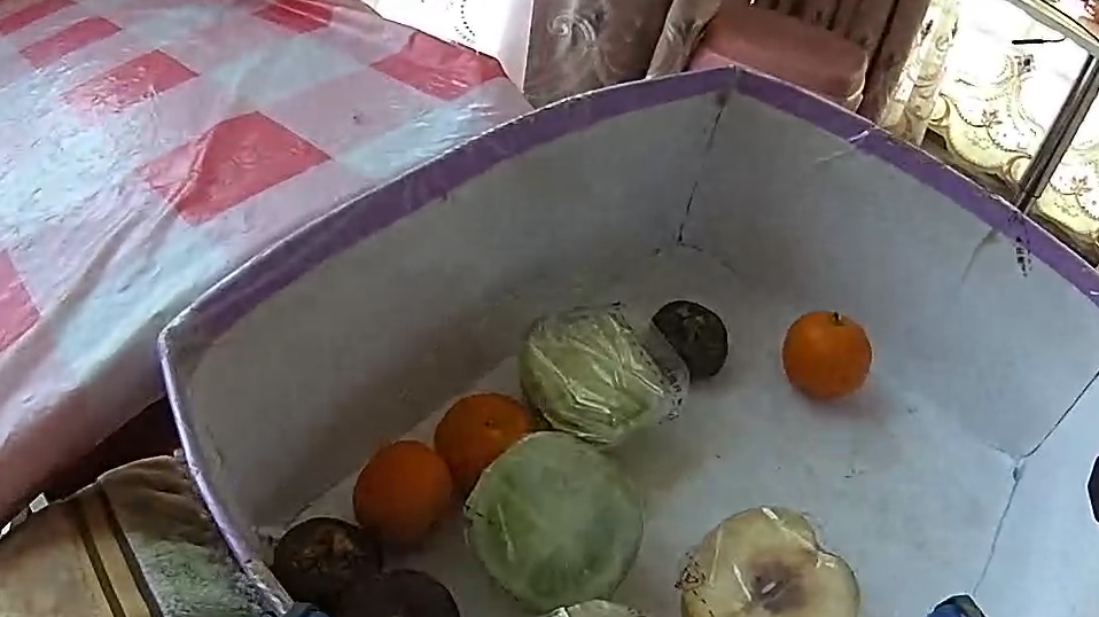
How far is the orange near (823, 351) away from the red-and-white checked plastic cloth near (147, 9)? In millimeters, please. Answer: 431 millimeters.
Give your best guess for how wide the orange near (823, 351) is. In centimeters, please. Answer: 4.4 centimeters.
